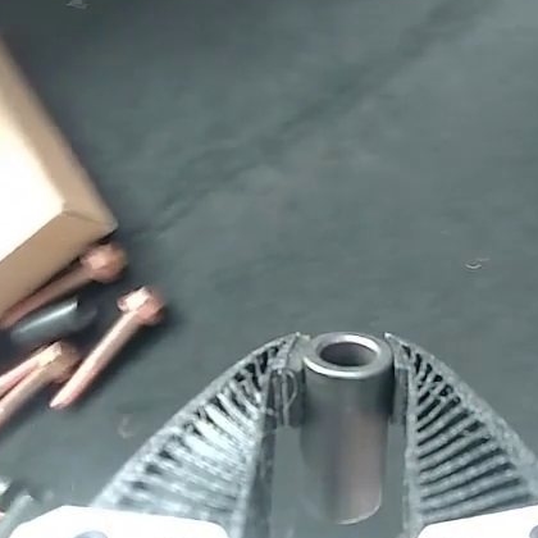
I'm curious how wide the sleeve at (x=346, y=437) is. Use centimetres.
1.9 centimetres
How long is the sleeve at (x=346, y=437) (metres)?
0.043 metres
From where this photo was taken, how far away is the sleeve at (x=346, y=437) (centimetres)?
12.2 centimetres
